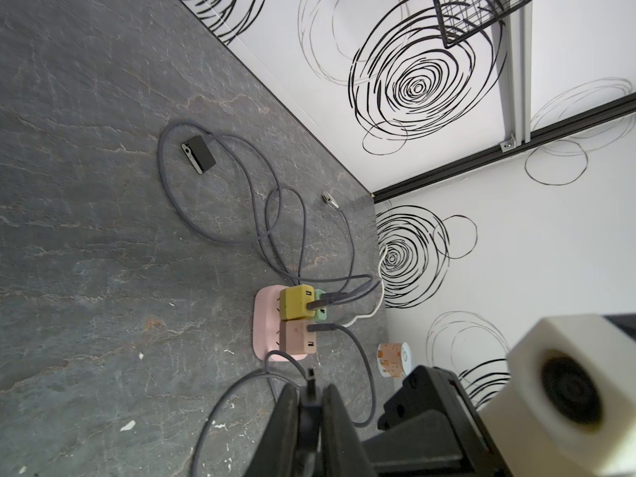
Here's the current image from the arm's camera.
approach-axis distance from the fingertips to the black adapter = 29.5cm
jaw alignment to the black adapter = Left 14.8cm, up 3.3cm
